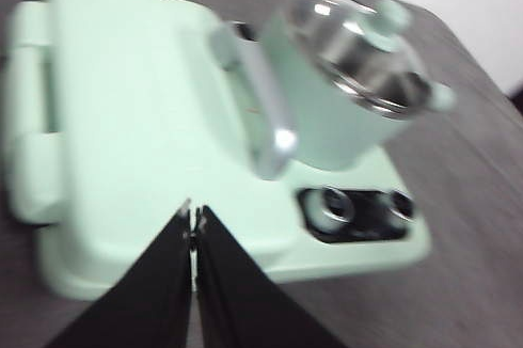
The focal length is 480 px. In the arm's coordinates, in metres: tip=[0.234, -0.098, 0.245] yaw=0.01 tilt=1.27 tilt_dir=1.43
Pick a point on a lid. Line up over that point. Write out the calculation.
Lid: at (352, 41)
Where the gripper would land: below the picture
Error right in the picture ≈ 0.178 m
Error up in the picture ≈ 0.283 m
Picture right, in the arm's axes = (cos(yaw), sin(yaw)) = (cos(0.01), sin(0.01)) = (1.000, 0.010)
Picture up, in the arm's axes = (-sin(yaw), cos(yaw)) = (-0.010, 1.000)
Move = error right × picture right + error up × picture up = 0.178 × (1.000, 0.010) + 0.283 × (-0.010, 1.000) = (0.175, 0.285) m
Target = tip + move = (0.234, -0.098) + (0.175, 0.285) = (0.409, 0.187) m
Length of the move = √(0.175² + 0.285²) = 0.334 m
Lined up to begin with (within 0.02 m)? 0.334 ≥ 0.02, so no
